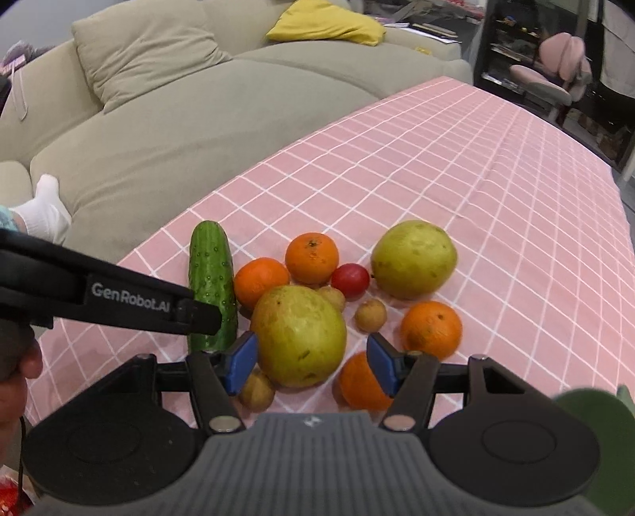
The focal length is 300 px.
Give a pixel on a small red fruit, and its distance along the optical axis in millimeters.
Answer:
(350, 281), 232 millimeters

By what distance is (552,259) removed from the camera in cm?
27.5

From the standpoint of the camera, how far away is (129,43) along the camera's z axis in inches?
20.16

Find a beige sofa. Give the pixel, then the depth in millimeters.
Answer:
[167,119], 460 millimeters

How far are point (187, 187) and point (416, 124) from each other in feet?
1.273

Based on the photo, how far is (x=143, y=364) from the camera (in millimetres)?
78

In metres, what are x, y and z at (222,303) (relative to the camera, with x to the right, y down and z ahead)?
(-0.065, 0.025, 0.204)

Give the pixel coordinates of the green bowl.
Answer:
(591,421)

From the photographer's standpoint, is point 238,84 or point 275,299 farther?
point 238,84

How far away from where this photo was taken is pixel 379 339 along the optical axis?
12.5 cm

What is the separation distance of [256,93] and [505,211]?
50.9cm

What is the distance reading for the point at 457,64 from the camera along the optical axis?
3.290ft

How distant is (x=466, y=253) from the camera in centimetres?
27.7

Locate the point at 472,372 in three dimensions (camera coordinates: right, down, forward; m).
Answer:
(0.048, 0.031, 0.076)

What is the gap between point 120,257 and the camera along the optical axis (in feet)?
0.992

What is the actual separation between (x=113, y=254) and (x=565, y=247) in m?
0.575

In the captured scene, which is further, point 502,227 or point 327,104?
point 327,104

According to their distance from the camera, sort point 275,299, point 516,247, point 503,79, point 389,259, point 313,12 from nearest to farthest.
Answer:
point 275,299
point 389,259
point 516,247
point 313,12
point 503,79

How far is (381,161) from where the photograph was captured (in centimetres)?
37.5

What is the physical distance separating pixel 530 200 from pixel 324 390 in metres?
0.388
